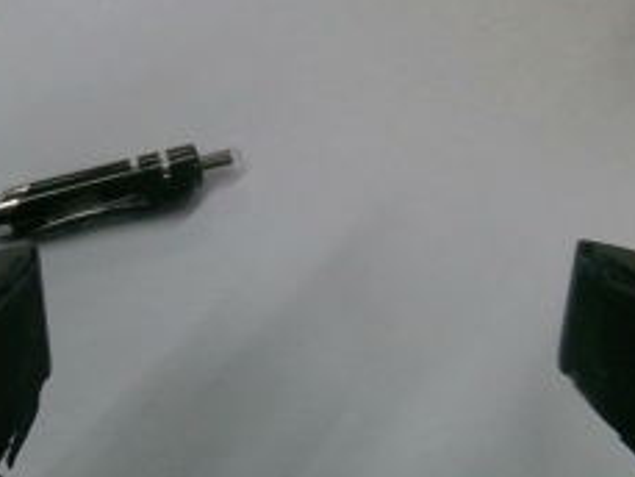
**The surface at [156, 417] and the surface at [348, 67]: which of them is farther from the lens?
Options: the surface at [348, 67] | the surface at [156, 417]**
the surface at [348, 67]

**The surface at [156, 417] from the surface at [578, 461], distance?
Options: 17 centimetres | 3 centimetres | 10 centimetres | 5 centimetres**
10 centimetres

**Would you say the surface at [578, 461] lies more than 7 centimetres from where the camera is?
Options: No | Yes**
Yes

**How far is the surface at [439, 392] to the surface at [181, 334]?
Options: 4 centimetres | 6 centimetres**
6 centimetres

